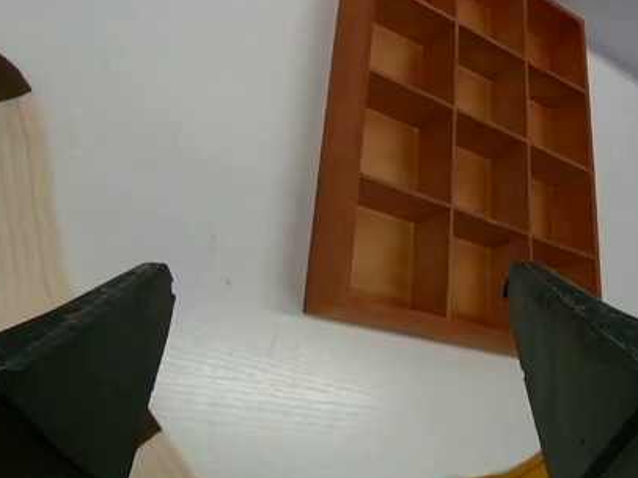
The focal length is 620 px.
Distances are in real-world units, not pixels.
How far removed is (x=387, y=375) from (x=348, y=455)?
6.2cm

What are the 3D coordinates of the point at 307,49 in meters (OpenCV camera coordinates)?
(-0.009, -0.148, 0.475)

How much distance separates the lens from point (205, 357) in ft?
1.257

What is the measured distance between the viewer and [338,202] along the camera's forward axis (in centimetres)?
41.9

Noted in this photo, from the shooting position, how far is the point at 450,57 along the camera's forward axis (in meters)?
0.499

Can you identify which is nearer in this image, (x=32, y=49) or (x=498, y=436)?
(x=32, y=49)

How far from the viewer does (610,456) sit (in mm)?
88

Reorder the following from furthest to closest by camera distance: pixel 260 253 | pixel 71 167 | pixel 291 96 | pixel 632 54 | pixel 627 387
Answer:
pixel 632 54, pixel 291 96, pixel 260 253, pixel 71 167, pixel 627 387

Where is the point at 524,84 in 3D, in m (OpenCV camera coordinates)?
(0.184, -0.139, 0.533)

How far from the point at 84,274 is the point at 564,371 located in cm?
30.7

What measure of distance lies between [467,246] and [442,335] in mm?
91

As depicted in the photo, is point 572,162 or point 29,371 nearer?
point 29,371

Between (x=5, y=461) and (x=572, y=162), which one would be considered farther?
(x=572, y=162)

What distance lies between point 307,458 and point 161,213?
181 mm

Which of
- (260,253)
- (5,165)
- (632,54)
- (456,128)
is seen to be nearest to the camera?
(5,165)

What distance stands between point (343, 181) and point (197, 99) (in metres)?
0.113

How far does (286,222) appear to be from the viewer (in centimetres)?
43.2

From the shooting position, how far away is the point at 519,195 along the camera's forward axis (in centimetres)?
50.7

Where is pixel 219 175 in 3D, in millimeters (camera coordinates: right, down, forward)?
(-66, -43, 414)

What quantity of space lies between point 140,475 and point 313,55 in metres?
0.315

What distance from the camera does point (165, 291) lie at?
152mm

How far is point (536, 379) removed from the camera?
0.125 metres

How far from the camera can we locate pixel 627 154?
0.669m
